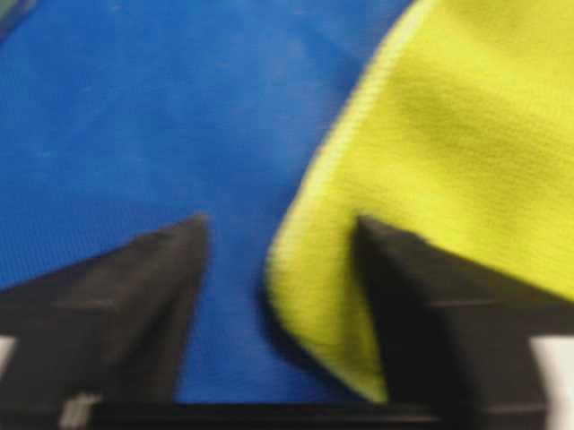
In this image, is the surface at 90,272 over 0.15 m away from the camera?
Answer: No.
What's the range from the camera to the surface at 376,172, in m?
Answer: Around 0.149 m.
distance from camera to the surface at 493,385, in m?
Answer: Around 0.088 m.
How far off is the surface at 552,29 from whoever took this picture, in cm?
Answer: Around 15.4 cm.
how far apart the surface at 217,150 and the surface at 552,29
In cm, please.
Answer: Around 9.7 cm.
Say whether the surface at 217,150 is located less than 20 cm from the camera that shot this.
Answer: Yes.
